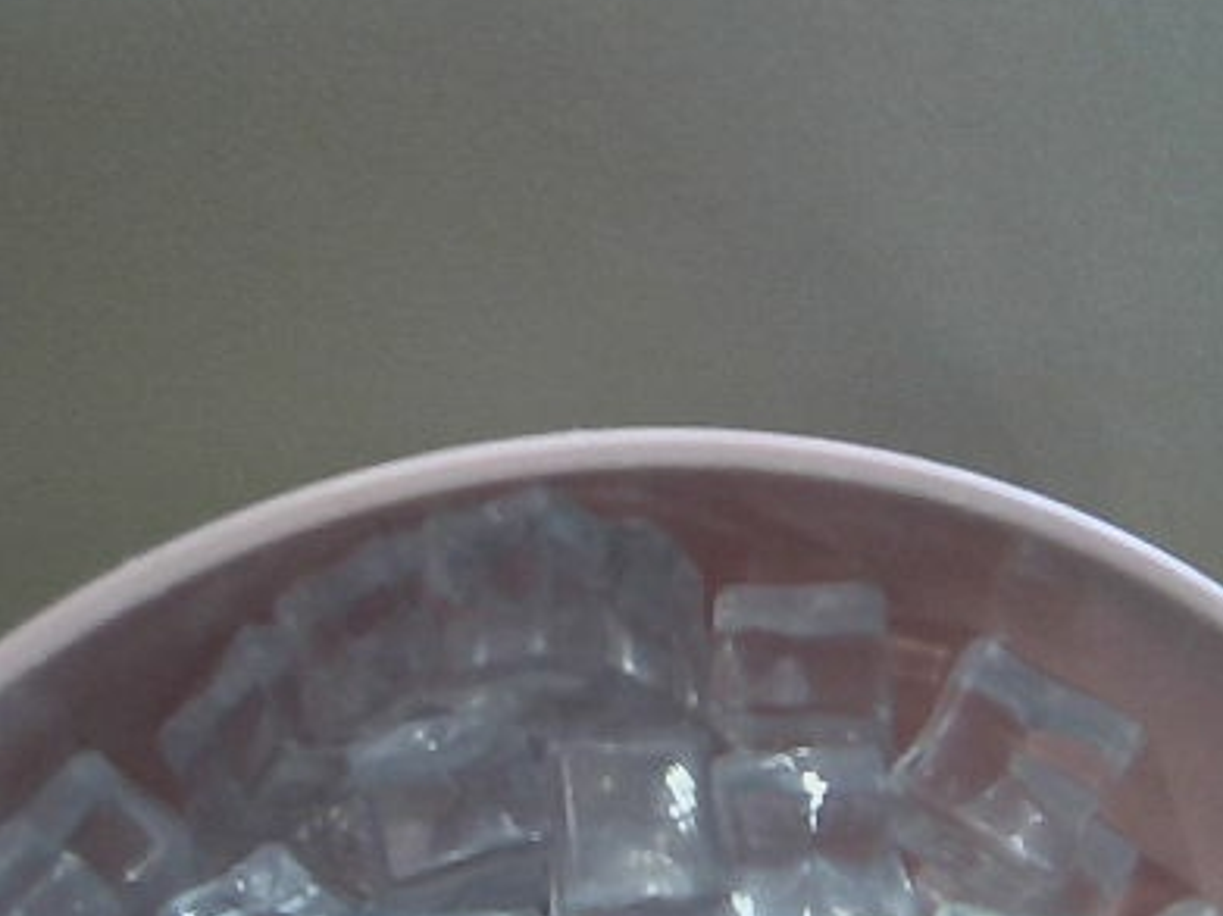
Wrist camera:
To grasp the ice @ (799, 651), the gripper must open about 2.3 cm.
